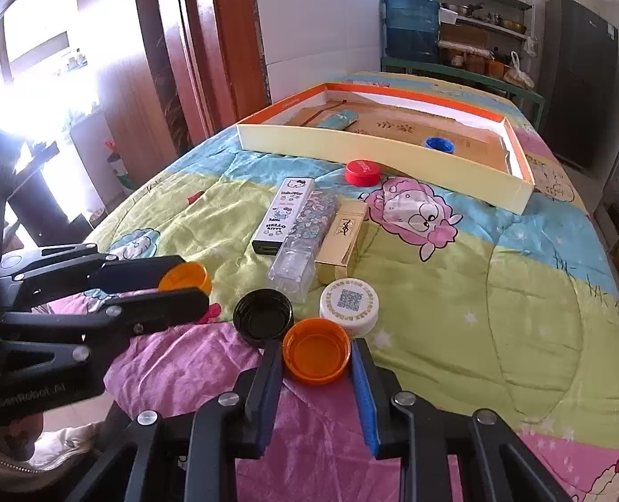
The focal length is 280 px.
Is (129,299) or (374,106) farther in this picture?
(374,106)

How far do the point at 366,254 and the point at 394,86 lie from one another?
0.55 meters

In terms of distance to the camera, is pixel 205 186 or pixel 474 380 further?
pixel 205 186

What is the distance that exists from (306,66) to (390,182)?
481 mm

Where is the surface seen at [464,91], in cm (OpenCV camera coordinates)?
(40.6, -44.5, 55.9)

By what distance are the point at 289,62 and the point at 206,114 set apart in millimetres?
205

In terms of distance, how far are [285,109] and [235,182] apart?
168 mm

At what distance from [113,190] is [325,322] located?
153.5cm

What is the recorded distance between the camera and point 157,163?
59.8cm

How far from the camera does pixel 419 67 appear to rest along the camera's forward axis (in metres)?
1.00

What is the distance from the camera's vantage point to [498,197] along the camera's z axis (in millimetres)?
188

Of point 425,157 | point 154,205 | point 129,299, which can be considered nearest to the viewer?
point 129,299

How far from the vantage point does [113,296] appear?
16.2 cm

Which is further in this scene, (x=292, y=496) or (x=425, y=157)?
(x=425, y=157)

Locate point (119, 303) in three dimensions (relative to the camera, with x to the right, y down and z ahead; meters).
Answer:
(-0.082, 0.020, 0.096)

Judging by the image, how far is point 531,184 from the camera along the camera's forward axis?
0.16 meters

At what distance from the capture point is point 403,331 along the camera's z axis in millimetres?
128

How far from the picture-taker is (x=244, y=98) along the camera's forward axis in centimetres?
40.2

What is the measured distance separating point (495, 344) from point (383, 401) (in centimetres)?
8.7

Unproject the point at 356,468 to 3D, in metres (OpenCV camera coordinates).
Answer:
(0.019, 0.088, 0.084)

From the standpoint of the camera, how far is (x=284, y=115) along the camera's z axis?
342 millimetres

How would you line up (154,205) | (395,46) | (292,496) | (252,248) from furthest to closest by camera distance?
(395,46) > (154,205) > (252,248) > (292,496)

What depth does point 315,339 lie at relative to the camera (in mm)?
122
